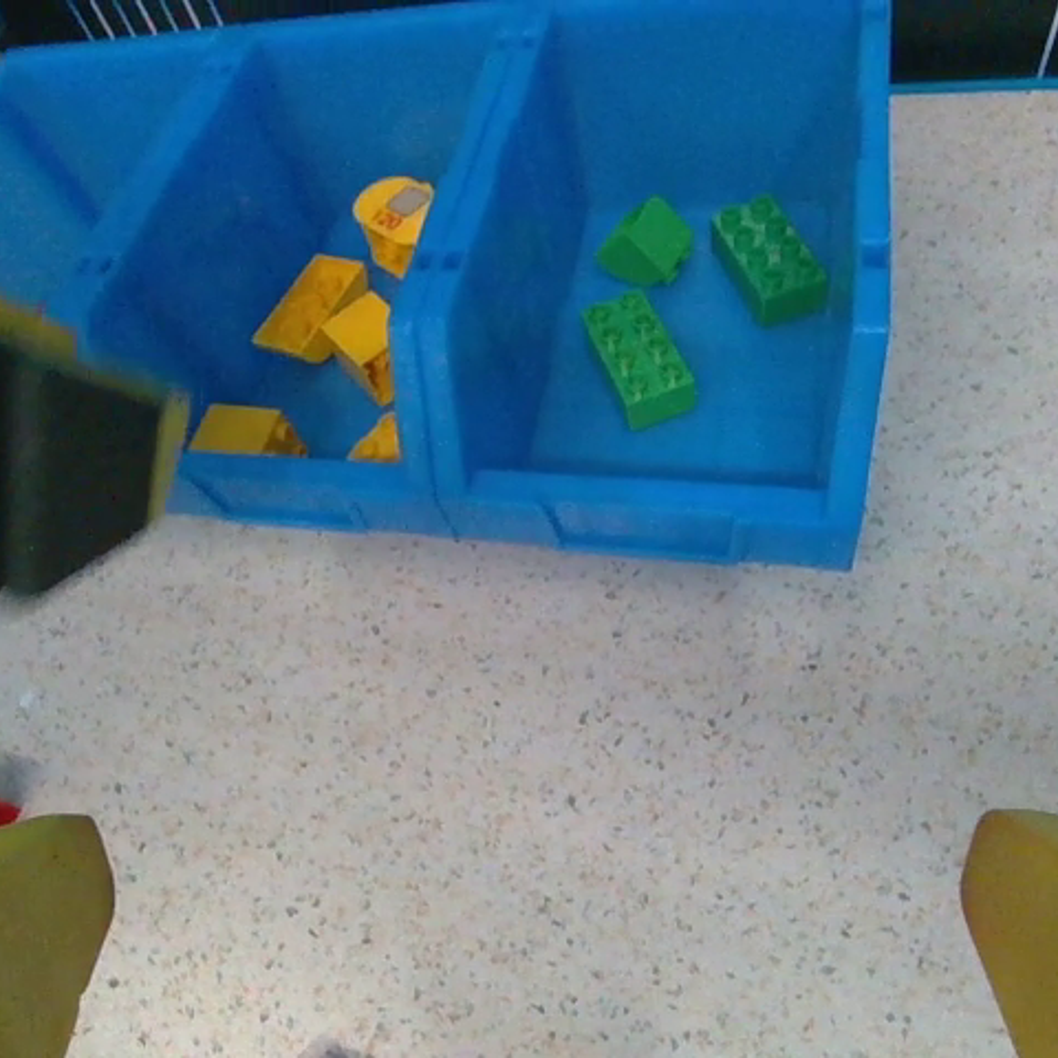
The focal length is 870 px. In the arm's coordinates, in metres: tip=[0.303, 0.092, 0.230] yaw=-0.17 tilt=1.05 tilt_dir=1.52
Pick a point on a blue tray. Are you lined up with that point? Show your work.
Blue tray: at (144, 188)
Where the gripper would land if lowered straight down: (665, 1014)
Offset right in the picture ≈ -0.190 m
Offset up in the picture ≈ 0.309 m
Picture right, in the arm's axes = (cos(yaw), sin(yaw)) = (cos(-0.17), sin(-0.17)) = (0.986, -0.169)
Picture up, in the arm's axes = (-sin(yaw), cos(yaw)) = (0.169, 0.986)
Move = offset right × picture right + offset up × picture up = -0.190 × (0.986, -0.169) + 0.309 × (0.169, 0.986) = (-0.135, 0.337) m
New position = tip + move = (0.303, 0.092) + (-0.135, 0.337) = (0.168, 0.429) m
Distance to move = √((-0.135)² + 0.337²) = 0.363 m
Lined up (within 0.02 m)? 0.363 ≥ 0.02, so no
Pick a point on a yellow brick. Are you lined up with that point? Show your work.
Yellow brick: at (329, 285)
Where the gripper would land if lowered straight down: (665, 1014)
Offset right in the picture ≈ -0.141 m
Offset up in the picture ≈ 0.333 m
Picture right, in the arm's axes = (cos(yaw), sin(yaw)) = (cos(-0.17), sin(-0.17)) = (0.986, -0.169)
Picture up, in the arm's axes = (-sin(yaw), cos(yaw)) = (0.169, 0.986)
Move = offset right × picture right + offset up × picture up = -0.141 × (0.986, -0.169) + 0.333 × (0.169, 0.986) = (-0.083, 0.352) m
New position = tip + move = (0.303, 0.092) + (-0.083, 0.352) = (0.220, 0.444) m
Distance to move = √((-0.083)² + 0.352²) = 0.362 m
Lined up (within 0.02 m)? 0.362 ≥ 0.02, so no
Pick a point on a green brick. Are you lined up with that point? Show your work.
Green brick: at (646, 373)
Where the gripper would land if lowered straight down: (665, 1014)
Offset right in the picture ≈ 0.016 m (measured parallel to the ground, though from here the point appears left of the landing spot)
Offset up in the picture ≈ 0.245 m
Picture right, in the arm's axes = (cos(yaw), sin(yaw)) = (cos(-0.17), sin(-0.17)) = (0.986, -0.169)
Picture up, in the arm's axes = (-sin(yaw), cos(yaw)) = (0.169, 0.986)
Move = offset right × picture right + offset up × picture up = 0.016 × (0.986, -0.169) + 0.245 × (0.169, 0.986) = (0.057, 0.239) m
New position = tip + move = (0.303, 0.092) + (0.057, 0.239) = (0.360, 0.331) m
Distance to move = √(0.057² + 0.239²) = 0.246 m
Lined up (within 0.02 m)? 0.246 ≥ 0.02, so no
